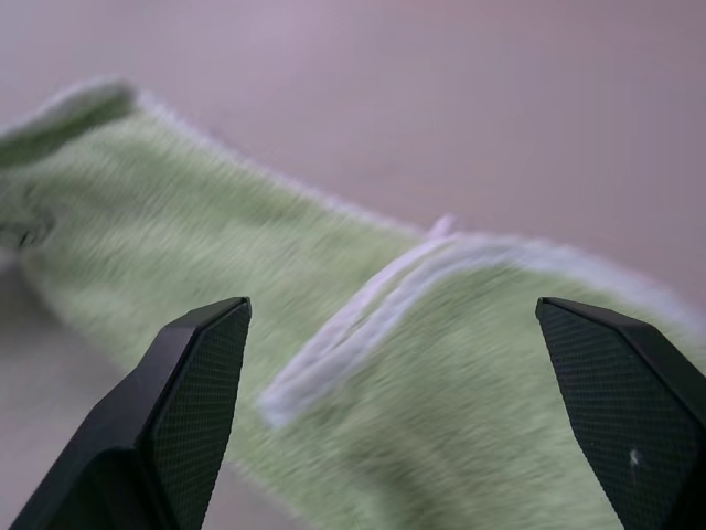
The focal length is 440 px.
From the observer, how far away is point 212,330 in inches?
3.09

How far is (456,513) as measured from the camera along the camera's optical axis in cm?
13.4

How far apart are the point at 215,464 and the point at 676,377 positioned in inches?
3.06

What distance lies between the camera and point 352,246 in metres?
0.202

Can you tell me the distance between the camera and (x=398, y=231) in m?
0.205

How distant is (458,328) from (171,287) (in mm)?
125

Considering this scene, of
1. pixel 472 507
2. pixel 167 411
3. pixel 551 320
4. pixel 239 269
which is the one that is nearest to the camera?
pixel 167 411

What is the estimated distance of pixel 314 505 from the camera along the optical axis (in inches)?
5.56

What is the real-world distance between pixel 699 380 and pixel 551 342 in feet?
0.113

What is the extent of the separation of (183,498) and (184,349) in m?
0.022

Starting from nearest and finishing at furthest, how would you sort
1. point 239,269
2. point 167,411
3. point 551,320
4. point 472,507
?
point 167,411
point 551,320
point 472,507
point 239,269

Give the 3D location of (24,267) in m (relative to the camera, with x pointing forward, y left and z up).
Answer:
(0.212, 0.159, -0.001)

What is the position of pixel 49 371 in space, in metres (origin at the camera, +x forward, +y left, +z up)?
(0.180, 0.124, -0.045)

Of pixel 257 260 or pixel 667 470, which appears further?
pixel 257 260

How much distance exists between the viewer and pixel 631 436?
2.78 inches

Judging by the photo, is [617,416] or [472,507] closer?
[617,416]

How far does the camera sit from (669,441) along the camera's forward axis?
0.205 ft

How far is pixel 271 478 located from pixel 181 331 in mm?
93

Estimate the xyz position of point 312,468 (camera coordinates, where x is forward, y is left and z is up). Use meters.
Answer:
(0.146, 0.012, -0.069)

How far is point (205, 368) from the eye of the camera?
0.246 feet

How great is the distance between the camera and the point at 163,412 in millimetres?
61

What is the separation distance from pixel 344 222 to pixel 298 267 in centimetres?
3.5

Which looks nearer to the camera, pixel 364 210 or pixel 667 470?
pixel 667 470
